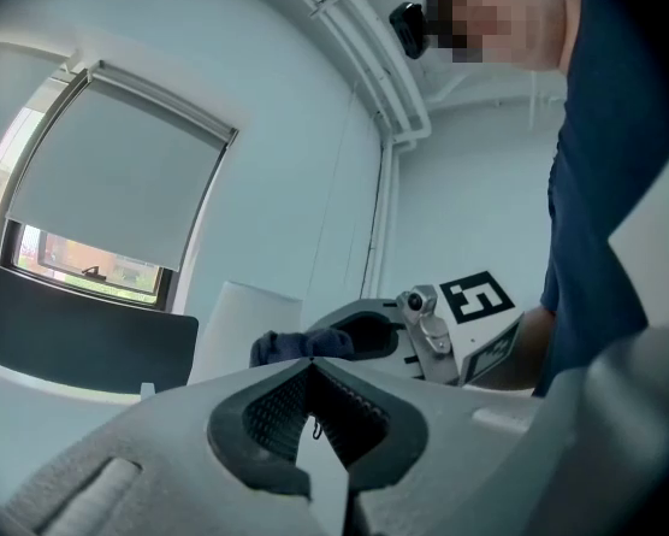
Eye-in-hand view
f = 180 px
Q: Range to the surface at 394,115? Answer in m. Leave out the unit.
A: 1.315
Q: Is the surface at 201,295 more than 0.2 m from where the picture was taken?
A: yes
Q: nearer the camera? the surface at 294,287 or the cloth at 292,346
A: cloth at 292,346
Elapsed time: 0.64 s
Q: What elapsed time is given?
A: The elapsed time given is 0.64 s.
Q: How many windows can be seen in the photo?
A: There is one window in view.
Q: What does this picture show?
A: A wide-angle view past a gripper's dark textured jaws shows a person in a dark blue shirt, another gripper-like device with a black-and-white square marker, a bundle of dark cloth, and a pale room with a partly covered window.
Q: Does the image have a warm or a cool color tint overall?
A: The image has a cool, bluish-green tint overall.
Q: Which would the camera see as farther away: the shade at 240,324 or the surface at 246,172?
A: surface at 246,172
